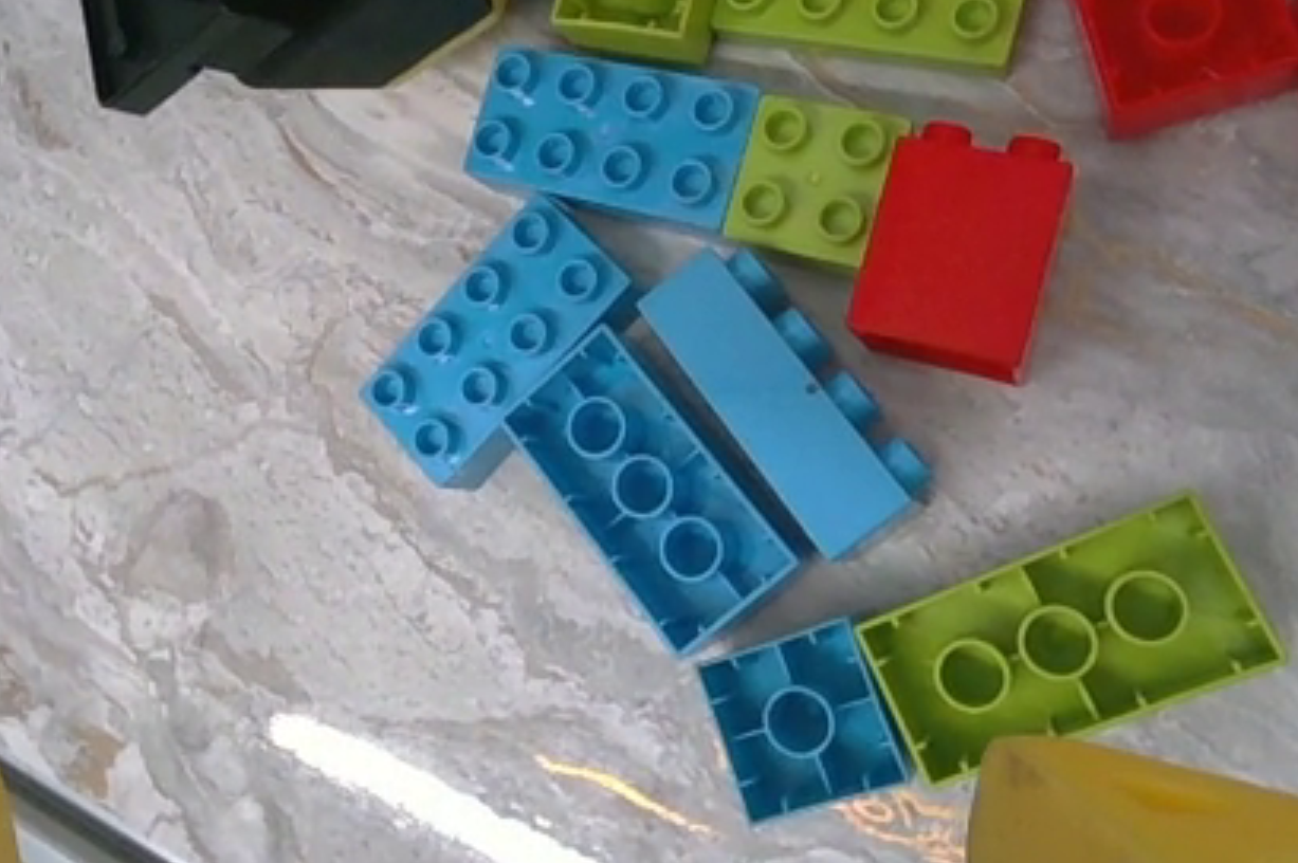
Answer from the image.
Question: From the camera's view, is the claim 'the blue brick at [696, 550] is not left of the green brick at [1090, 636]' mistaken?
Answer: yes

Question: Which vertical line of a 3x3 composition grid lies farther from the green brick at [1090, 636]: right or left?
Answer: left

